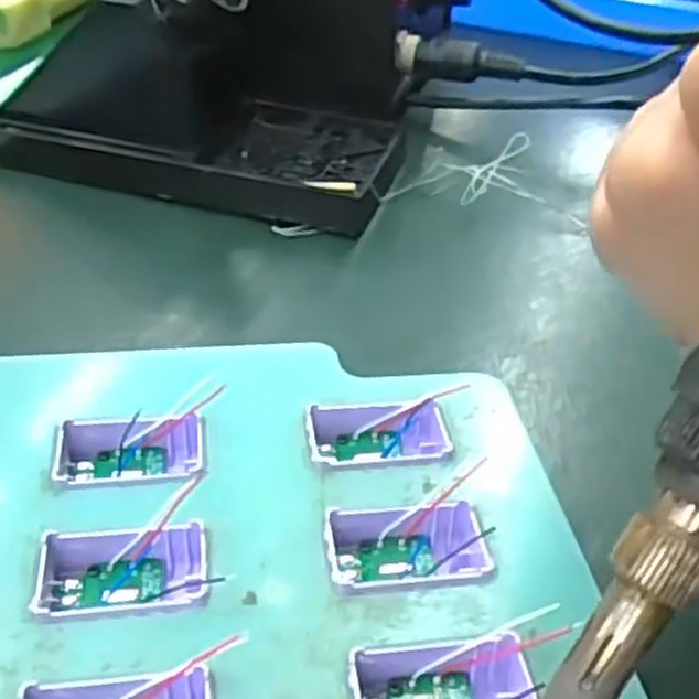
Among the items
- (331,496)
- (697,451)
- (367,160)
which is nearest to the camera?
(697,451)

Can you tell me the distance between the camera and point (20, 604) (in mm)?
157

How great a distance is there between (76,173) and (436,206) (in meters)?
0.142

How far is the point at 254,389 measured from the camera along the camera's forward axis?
0.207 metres

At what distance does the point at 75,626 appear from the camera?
0.504 ft

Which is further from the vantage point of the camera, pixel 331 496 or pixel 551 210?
pixel 551 210

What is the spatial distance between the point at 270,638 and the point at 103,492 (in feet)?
0.163

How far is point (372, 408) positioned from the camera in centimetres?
20.3

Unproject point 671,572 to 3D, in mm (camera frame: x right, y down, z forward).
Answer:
(41, 29, 111)

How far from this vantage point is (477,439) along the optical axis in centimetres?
19.8

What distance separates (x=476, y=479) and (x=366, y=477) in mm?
24

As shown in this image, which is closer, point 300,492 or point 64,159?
point 300,492

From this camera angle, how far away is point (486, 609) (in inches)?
6.38

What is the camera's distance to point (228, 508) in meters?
0.179

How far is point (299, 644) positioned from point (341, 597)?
13 millimetres

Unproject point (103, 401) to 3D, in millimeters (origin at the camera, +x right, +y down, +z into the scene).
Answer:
(-57, 12, 198)

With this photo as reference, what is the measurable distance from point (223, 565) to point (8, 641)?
40 mm

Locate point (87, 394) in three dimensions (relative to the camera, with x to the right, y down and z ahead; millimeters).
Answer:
(-61, 10, 200)

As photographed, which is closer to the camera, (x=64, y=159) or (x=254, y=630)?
(x=254, y=630)

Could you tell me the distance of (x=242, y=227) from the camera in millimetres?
322

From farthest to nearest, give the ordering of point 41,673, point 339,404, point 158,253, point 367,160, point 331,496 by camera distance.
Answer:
point 367,160, point 158,253, point 339,404, point 331,496, point 41,673

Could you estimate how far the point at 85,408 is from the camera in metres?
0.196

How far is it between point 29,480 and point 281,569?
2.26 inches
